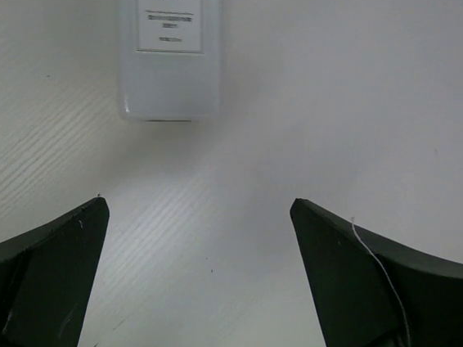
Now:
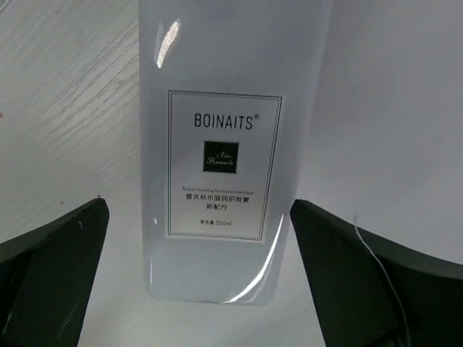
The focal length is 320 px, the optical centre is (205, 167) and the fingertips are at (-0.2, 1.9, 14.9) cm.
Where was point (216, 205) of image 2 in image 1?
[169, 24]
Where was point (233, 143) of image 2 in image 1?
out of view
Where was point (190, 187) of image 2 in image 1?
[150, 10]
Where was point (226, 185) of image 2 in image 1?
[175, 8]
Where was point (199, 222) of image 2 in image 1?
[158, 39]
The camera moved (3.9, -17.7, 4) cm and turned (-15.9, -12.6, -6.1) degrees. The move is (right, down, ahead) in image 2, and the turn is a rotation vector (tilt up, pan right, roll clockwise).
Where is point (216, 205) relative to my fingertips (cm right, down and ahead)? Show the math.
Same point in image 1: (169, 24)
Lens distortion: small
Without the rotation = (169, 24) rotated by (15.9, 12.6, 6.1) degrees = (264, -102)
Parallax in y = -102 − 205 = -307 px
Pixels from centre = -102 − 167 = -269 px
Depth = (focal length × move down − pixels from centre × move ahead) ÷ parallax = (320 × (-17.7) − (-269) × 4) ÷ (-307) = (-5664 − (-1076)) ÷ (-307) = -4588 ÷ (-307) = 14.9 cm
Right of the camera = (x − centre x) × depth ÷ focal length = (216 − 205) × 14.9 ÷ 320 = 0.5 cm
Down from the camera = (y − centre y) × depth ÷ focal length = (205 − 167) × 14.9 ÷ 320 = 1.8 cm
From the fingertips = (right, down, depth) − fingertips = (0.5, 1.8, 14.9) − (-0.2, 1.9, 14.9) = (0.7, -0.1, 0.0) cm
Would the fingertips close on that exact spot? yes
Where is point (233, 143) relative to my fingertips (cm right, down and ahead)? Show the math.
Same point in image 1: out of view, so can't triangulate
Estimated depth ≈ 13.4 cm
Right of the camera = (x − centre x) × depth ÷ focal length = (233 − 205) × 13.4 ÷ 320 = 1.2 cm
Down from the camera = (y − centre y) × depth ÷ focal length = (143 − 167) × 13.4 ÷ 320 = -1.0 cm
From the fingertips = (right, down, depth) − fingertips = (1.2, -1.0, 13.4) − (-0.2, 1.9, 14.9) = (1.4, -2.9, -1.5) cm
Would the fingertips close on that exact spot? no
